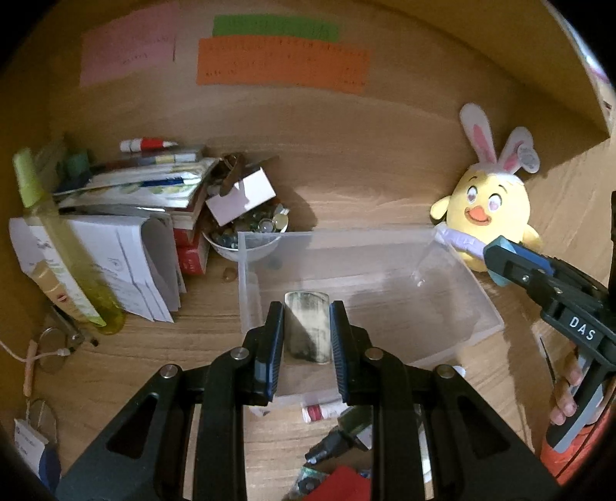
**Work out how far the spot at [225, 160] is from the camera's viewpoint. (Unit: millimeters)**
255 millimetres from the camera.

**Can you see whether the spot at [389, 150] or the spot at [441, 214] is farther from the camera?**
The spot at [441, 214] is further.

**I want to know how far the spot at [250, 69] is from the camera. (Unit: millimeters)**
209 millimetres or so.

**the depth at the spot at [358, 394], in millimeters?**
I'd say 65 millimetres.

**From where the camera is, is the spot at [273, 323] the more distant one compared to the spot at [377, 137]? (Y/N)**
N

